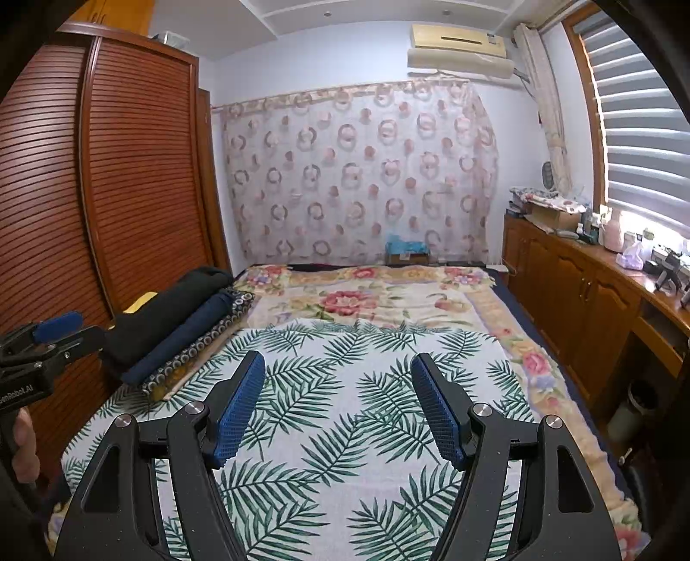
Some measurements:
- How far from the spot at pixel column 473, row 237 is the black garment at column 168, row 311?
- 2.18 m
